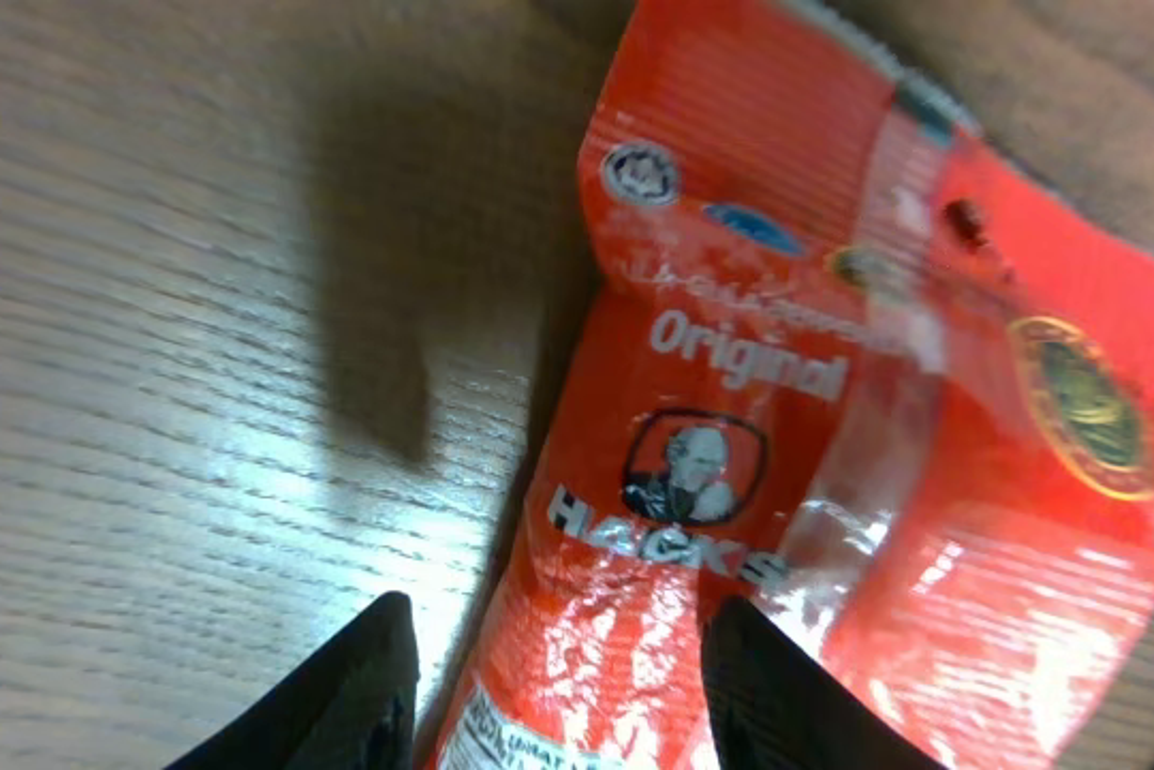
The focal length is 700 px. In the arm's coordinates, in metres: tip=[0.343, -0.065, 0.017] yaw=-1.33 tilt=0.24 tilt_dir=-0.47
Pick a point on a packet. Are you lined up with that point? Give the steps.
Packet: at (864, 441)
Where the gripper would land: (544, 619)
Error right in the image ~ 0.045 m
Error up in the image ~ 0.025 m
Image right, in the arm's axes = (cos(yaw), sin(yaw)) = (cos(-1.33), sin(-1.33)) = (0.238, -0.971)
Image up, in the arm's axes = (-sin(yaw), cos(yaw)) = (0.971, 0.238)
Move = error right * image right + error up * image up = 0.045 * (0.238, -0.971) + 0.025 * (0.971, 0.238) = (0.035, -0.038) m
Target = tip + move = (0.343, -0.065) + (0.035, -0.038) = (0.378, -0.103) m
Length of the move = sqrt(0.035**2 + (-0.038)**2) = 0.052 m
Lined up (within 0.02 m)? 0.052 >= 0.02, so no
